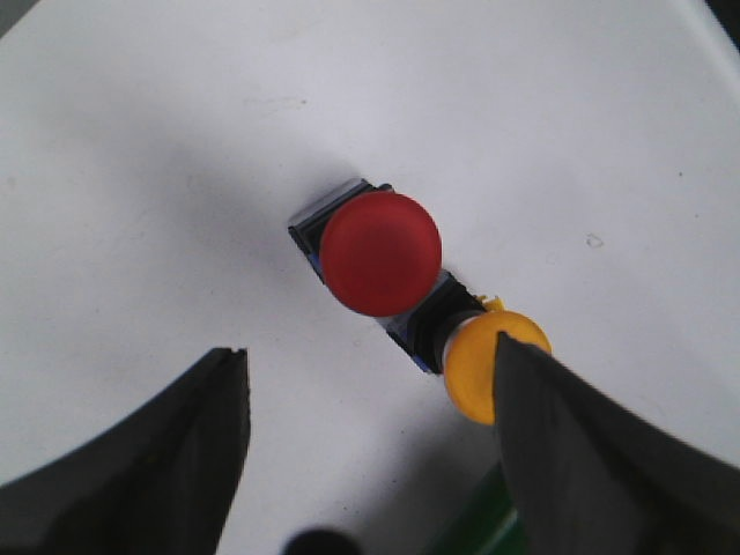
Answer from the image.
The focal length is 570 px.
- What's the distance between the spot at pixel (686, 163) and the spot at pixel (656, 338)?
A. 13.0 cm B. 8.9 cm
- B
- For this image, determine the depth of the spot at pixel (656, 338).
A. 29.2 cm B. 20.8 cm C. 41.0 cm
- A
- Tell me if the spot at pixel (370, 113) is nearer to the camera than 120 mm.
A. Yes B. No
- B
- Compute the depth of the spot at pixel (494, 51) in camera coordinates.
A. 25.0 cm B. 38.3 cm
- A
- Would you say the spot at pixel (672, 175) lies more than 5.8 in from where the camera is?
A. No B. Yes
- B
